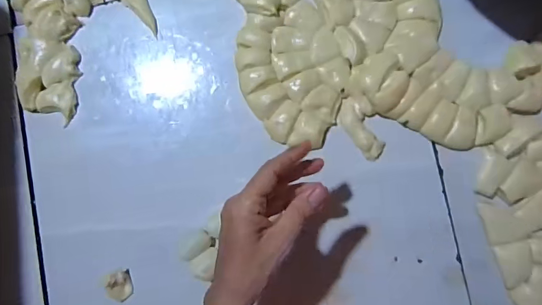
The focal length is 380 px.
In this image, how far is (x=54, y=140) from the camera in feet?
1.536

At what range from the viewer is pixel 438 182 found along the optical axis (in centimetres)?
45.4

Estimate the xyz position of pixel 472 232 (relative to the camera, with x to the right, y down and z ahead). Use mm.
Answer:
(223, 89, 451)

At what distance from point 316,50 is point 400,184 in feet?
0.600

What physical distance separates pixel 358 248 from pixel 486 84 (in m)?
0.231

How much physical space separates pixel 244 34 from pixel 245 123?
109mm

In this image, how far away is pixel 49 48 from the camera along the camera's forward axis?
18.60 inches

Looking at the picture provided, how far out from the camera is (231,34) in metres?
0.467

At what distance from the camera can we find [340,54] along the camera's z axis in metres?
0.453

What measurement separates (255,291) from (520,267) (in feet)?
1.025

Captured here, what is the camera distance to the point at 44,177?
1.536 feet

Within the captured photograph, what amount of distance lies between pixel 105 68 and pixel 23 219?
0.223m

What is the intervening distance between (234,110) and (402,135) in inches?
7.77

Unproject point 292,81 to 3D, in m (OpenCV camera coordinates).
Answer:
(0.024, -0.084, 0.452)

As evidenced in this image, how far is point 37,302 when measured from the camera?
1.518 feet

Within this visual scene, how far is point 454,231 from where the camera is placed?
0.453 metres

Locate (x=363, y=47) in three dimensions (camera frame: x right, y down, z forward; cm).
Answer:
(10.6, -12.1, 45.1)

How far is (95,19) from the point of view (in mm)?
481
